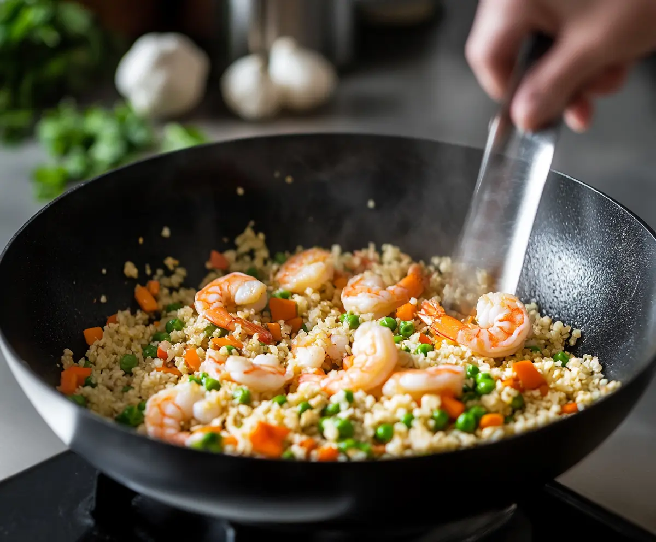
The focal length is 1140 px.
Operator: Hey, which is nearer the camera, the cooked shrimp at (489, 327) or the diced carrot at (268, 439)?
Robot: diced carrot
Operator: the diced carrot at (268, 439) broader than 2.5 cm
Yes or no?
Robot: no
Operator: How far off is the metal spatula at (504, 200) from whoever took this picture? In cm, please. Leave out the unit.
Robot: 52
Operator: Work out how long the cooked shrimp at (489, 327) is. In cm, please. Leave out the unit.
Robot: 5
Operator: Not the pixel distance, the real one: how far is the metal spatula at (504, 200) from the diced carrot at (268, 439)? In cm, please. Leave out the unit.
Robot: 16
